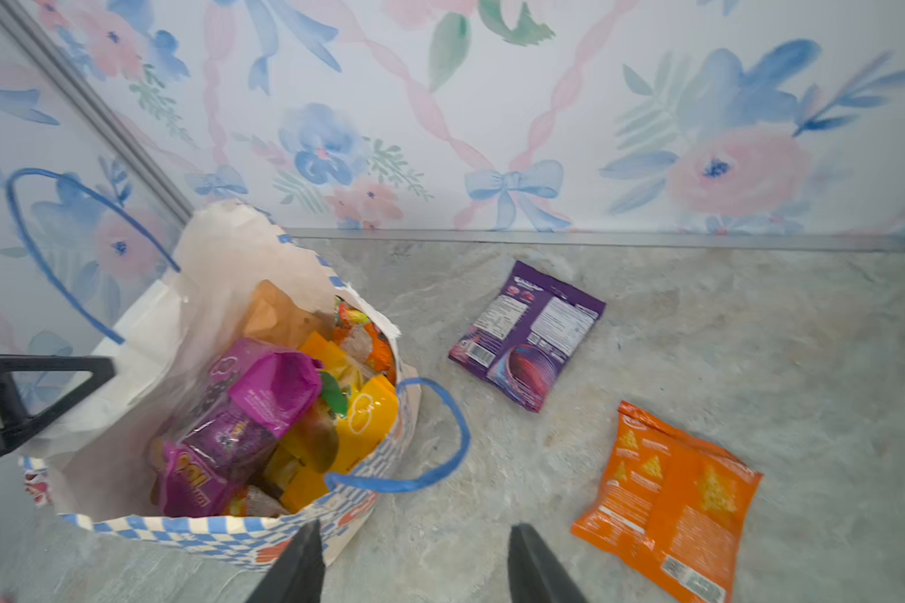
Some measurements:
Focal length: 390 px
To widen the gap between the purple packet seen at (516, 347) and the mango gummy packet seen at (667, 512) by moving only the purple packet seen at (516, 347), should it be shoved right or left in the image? Left.
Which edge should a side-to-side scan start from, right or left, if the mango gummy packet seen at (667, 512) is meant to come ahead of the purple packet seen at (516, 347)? Right.
